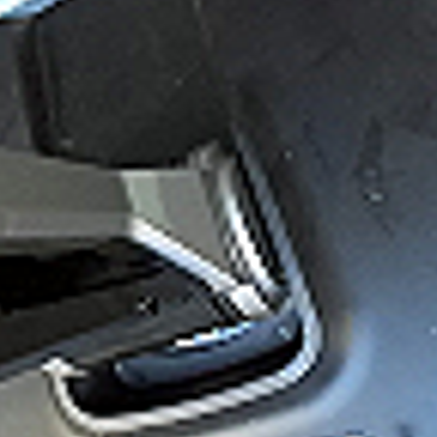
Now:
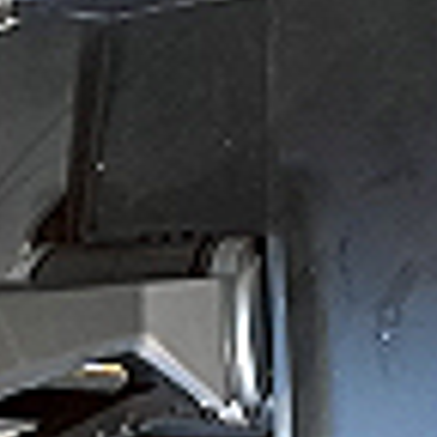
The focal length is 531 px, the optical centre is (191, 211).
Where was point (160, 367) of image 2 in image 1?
[159, 250]
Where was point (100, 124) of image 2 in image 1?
[54, 109]
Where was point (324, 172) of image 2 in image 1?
[270, 70]
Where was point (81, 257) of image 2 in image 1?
hidden
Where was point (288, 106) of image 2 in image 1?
[218, 24]
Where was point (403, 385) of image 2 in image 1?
[404, 232]
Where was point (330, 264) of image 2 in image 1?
[302, 148]
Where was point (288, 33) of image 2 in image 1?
out of view
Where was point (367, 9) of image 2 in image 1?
out of view
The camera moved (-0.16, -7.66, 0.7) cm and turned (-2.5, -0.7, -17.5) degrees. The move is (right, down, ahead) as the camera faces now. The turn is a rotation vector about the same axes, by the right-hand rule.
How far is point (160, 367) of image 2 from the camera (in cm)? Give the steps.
Match in image 1: (159, 250)
Lens distortion: small
Corrected for the turn = (159, 250) rotated by (2.5, 0.7, 17.5) degrees = (159, 217)
Shift in y = 217 - 367 = -150 px
Pixels from centre = 217 - 211 = 6 px
Depth = (focal length × move down - pixels from centre × move ahead) / shift = (531 × (-7.66) - 6 × 0.7) / (-150) = (-4067.46 - 4.2) / (-150) = -4071.66 / (-150) = 27.1 cm
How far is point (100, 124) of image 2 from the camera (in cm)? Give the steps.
Match in image 1: (54, 109)
Lens distortion: small
Corrected for the turn = (54, 109) rotated by (2.5, 0.7, 17.5) degrees = (100, 49)
Shift in y = 49 - 124 = -75 px
Pixels from centre = 49 - 211 = -162 px
Depth = (focal length × move down - pixels from centre × move ahead) / shift = (531 × (-7.66) - (-162) × 0.7) / (-75) = (-4067.46 - (-113.4)) / (-75) = -3954.06 / (-75) = 52.7 cm
